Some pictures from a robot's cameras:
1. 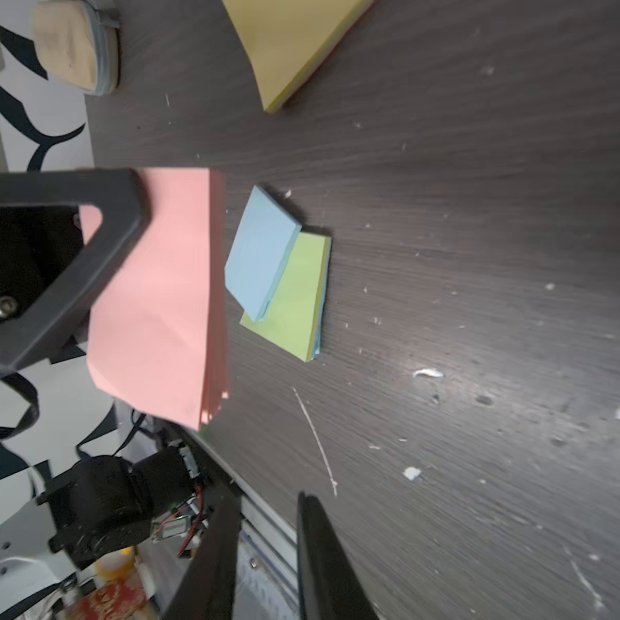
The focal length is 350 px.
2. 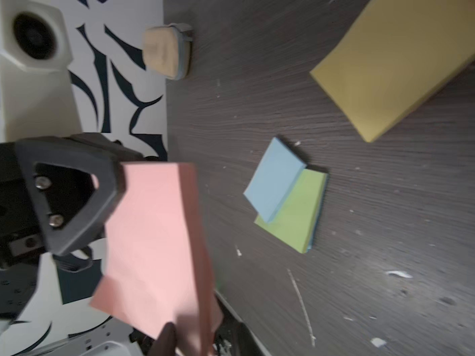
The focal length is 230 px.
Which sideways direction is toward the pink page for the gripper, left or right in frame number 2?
Left.
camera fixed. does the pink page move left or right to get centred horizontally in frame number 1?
Right.
